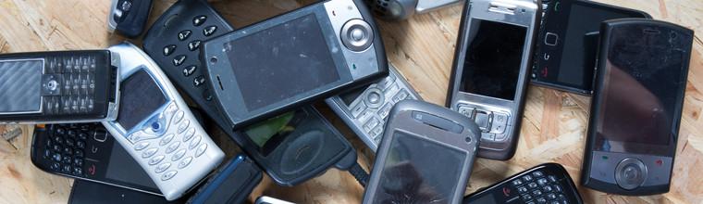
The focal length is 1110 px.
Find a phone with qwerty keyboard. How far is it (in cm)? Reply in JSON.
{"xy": [87, 156], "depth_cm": 71.4}
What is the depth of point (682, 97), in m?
0.704
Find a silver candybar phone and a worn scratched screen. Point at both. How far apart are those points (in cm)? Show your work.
Silver candybar phone: pixel (372, 106), depth ~ 71.2 cm
Worn scratched screen: pixel (282, 62), depth ~ 68.6 cm
Difference across the image ~ 6.2 cm
Depth difference = 71.2 - 68.6 = 2.6 cm
Total distance = sqrt(difference across the image**2 + depth difference**2) = sqrt(6.2**2 + 2.6**2) = 6.7 cm
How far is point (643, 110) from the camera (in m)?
0.706
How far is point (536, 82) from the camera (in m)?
0.717
